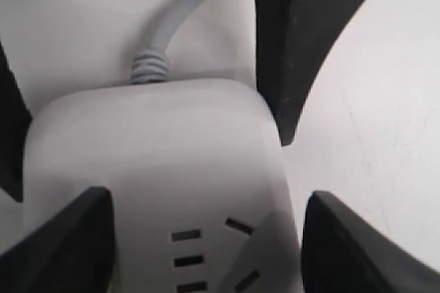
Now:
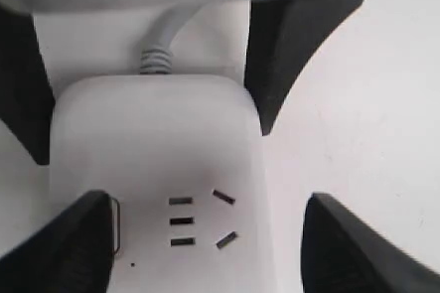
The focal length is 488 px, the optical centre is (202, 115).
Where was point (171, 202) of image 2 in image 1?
[174, 238]
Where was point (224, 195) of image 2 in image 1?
[240, 223]
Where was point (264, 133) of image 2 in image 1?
[284, 144]
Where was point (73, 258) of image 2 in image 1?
on the gripper
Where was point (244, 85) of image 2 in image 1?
[257, 89]
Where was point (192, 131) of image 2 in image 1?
[195, 148]
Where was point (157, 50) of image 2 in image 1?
[150, 55]
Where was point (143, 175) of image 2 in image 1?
[138, 207]
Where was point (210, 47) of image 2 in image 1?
[214, 47]
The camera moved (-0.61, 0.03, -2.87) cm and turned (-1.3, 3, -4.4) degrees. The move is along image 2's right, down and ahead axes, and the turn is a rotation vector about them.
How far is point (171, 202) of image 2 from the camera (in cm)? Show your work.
Match in image 1: (174, 238)
Lens distortion: small
Without the rotation = (174, 238) rotated by (1.3, -3, 4.4) degrees = (140, 223)
Parallax in x = 140 − 171 = -31 px
Pixels from centre = 140 − 202 = -62 px
Depth = (focal length × move right − pixels from centre × move ahead) / parallax = (488 × (-0.61) − (-62) × (-2.87)) / (-31) = (-297.68 − 177.94) / (-31) = -475.62 / (-31) = 15.3 cm
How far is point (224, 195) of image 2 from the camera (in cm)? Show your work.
Match in image 1: (240, 223)
Lens distortion: small
Without the rotation = (240, 223) rotated by (1.3, -3, 4.4) degrees = (206, 213)
Parallax in x = 206 − 224 = -18 px
Pixels from centre = 206 − 202 = 4 px
Depth = (focal length × move right − pixels from centre × move ahead) / parallax = (488 × (-0.61) − 4 × (-2.87)) / (-18) = (-297.68 − (-11.48)) / (-18) = -286.2 / (-18) = 15.9 cm
